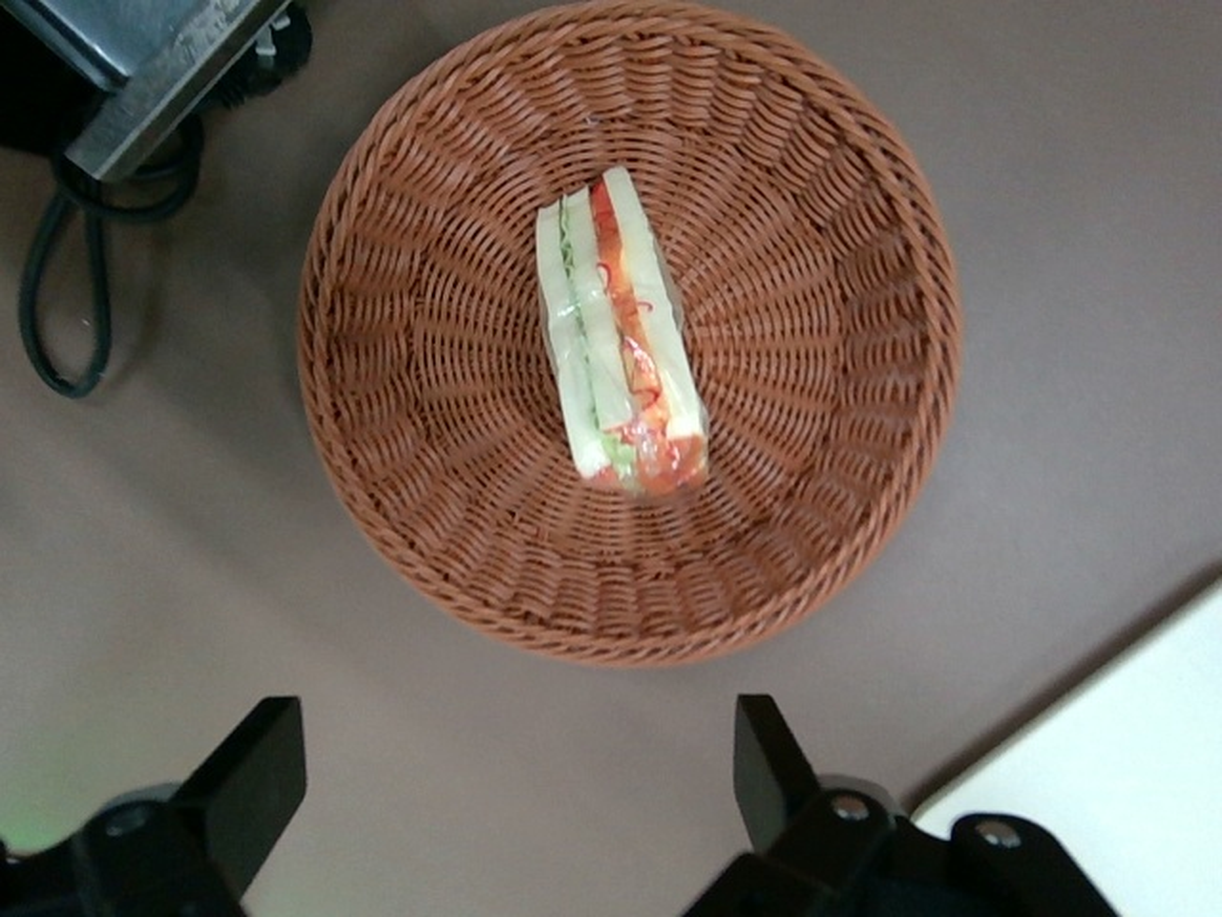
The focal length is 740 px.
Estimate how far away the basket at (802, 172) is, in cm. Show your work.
True size ≈ 29.2 cm
Edge pixels: (300, 332), (959, 332)
Apparent size = 959 − 300 = 659 px
Distance = focal length × true size ÷ apparent size = 740 × 29.2 ÷ 659 = 32.8 cm
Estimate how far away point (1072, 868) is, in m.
0.091
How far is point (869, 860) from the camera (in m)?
0.094
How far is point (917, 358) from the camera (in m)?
0.329
